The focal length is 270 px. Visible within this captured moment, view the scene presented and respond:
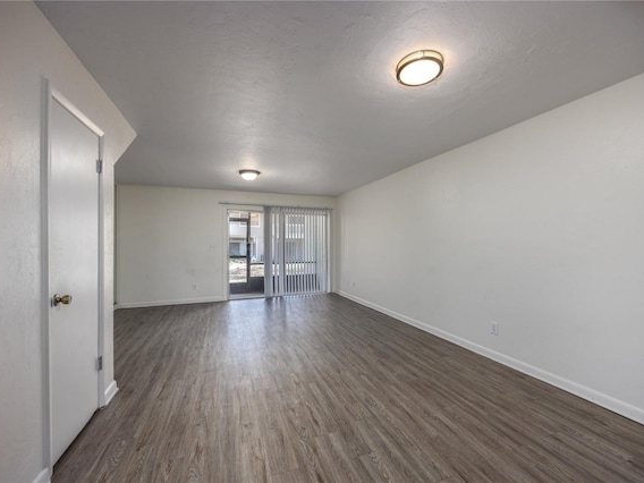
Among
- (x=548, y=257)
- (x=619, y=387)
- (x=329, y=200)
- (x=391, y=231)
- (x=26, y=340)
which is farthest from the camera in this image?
(x=329, y=200)

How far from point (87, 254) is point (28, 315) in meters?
0.68

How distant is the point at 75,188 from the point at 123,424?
1.65 m

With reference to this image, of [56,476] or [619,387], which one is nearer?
[56,476]

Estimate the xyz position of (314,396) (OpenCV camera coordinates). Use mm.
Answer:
(-54, 1300, 2273)

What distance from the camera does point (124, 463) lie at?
162 cm

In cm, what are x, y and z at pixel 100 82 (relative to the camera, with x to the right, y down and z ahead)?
(-159, -115, 202)

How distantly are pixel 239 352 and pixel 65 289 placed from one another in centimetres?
194

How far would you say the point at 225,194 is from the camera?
6.02 meters

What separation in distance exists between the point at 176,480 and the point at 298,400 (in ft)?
3.08

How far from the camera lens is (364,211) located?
558 cm

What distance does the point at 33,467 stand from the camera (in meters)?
1.37

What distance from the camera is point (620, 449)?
5.24 feet

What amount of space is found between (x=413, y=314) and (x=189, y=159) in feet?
13.0

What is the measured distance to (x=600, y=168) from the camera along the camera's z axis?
205 cm

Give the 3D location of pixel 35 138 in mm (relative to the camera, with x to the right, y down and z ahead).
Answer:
(-1405, -505, 1392)

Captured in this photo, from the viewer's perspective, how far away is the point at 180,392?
237 centimetres

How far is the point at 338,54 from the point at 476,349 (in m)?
3.25

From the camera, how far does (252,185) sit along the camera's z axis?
5563mm

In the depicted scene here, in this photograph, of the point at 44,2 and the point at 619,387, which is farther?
the point at 619,387

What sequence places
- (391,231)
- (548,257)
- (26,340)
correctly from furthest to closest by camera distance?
1. (391,231)
2. (548,257)
3. (26,340)

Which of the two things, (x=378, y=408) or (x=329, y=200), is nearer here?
(x=378, y=408)

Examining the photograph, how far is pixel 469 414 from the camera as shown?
1979 mm
